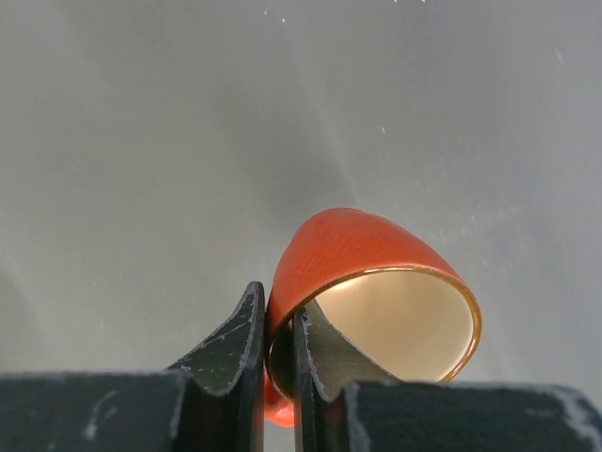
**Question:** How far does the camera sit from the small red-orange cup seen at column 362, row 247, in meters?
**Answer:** 0.117 m

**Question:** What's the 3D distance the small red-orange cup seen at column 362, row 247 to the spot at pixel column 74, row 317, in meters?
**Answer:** 0.200 m

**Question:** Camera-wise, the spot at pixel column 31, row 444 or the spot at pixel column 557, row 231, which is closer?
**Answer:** The spot at pixel column 31, row 444

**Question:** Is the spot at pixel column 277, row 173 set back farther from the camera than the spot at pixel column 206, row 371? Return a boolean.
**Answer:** True

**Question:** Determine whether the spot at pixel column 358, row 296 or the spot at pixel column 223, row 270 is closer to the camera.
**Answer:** The spot at pixel column 358, row 296

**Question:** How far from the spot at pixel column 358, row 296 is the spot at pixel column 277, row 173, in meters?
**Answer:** 0.085 m

